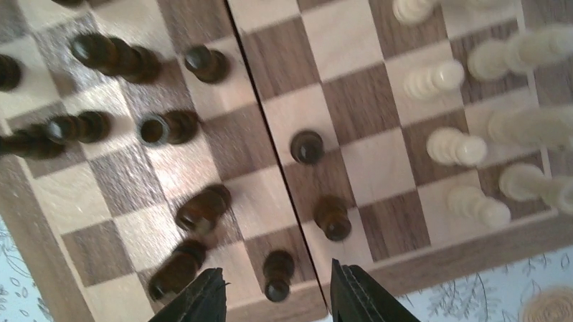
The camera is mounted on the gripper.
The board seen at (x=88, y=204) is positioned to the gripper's left.
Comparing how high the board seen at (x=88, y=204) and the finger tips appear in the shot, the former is higher.
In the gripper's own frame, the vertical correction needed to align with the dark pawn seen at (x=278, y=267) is 29 mm down.
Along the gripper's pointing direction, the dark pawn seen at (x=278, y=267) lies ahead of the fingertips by 40 mm.
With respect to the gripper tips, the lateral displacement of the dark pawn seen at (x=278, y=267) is 3 mm left.
